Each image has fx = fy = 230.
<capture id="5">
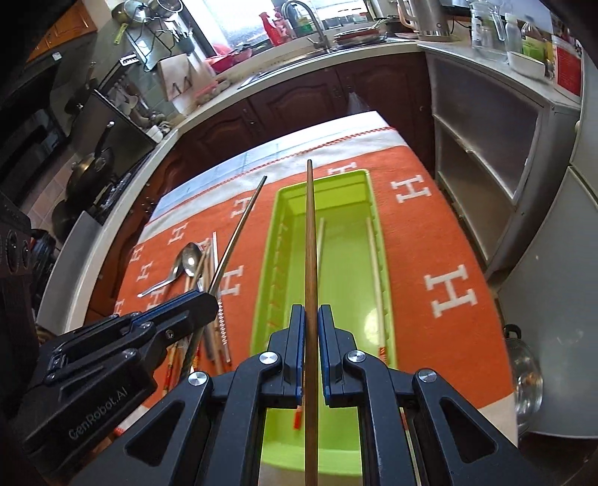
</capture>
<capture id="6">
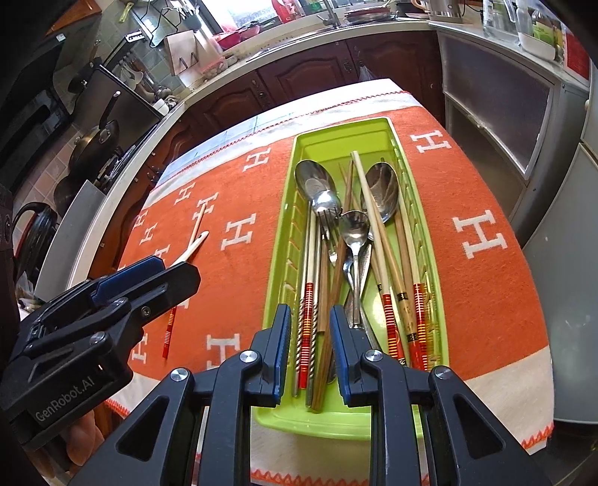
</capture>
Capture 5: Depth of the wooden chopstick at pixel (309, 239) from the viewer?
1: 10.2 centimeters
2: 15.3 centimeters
2
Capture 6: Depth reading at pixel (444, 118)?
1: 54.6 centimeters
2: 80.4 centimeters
2
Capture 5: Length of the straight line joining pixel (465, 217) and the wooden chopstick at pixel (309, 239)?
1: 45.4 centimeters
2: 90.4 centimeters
2
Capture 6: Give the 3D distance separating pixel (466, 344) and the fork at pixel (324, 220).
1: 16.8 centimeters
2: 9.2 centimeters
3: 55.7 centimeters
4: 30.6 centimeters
1
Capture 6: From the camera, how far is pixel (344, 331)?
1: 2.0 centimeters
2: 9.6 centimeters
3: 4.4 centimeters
2
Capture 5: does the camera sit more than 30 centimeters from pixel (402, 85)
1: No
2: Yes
2
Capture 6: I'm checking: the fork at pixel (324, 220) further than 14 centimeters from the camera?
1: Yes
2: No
1
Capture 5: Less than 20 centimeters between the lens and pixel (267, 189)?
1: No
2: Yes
1
